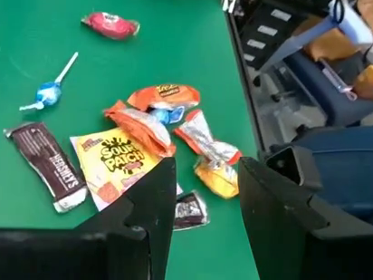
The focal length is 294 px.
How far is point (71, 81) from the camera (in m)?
0.30
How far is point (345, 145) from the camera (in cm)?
60.4
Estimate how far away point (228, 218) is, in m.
0.28
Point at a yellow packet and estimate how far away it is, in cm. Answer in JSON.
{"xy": [111, 161], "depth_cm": 25.2}
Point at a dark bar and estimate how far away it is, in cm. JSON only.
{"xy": [47, 167], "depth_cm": 23.0}
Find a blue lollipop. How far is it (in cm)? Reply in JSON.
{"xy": [51, 93], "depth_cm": 26.1}
